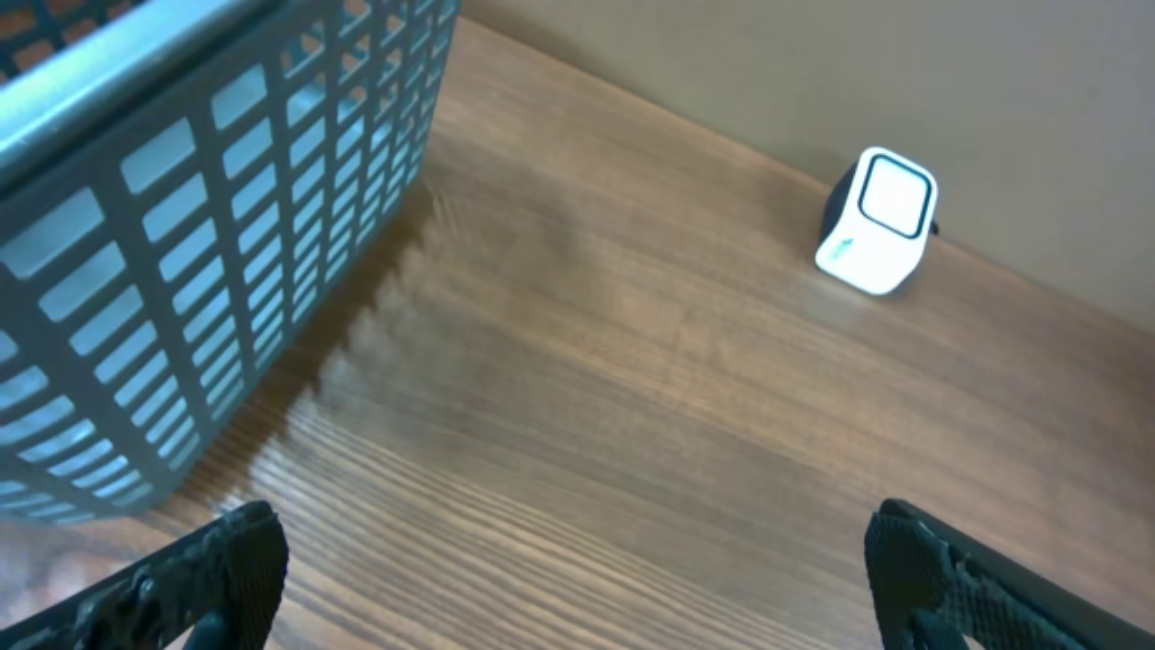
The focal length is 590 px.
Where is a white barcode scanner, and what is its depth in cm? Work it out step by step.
Pixel: (885, 197)
Edge pixels: (847, 282), (908, 160)
Apparent size = √((908 − 847)² + (282 − 160)²) = 136 px
True size ≈ 14.1 cm
Depth = focal length × true size / apparent size = 590 × 14.1 / 136 = 61.2 cm
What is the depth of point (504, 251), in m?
0.502
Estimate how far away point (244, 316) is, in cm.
28.8
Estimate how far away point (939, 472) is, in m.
0.504
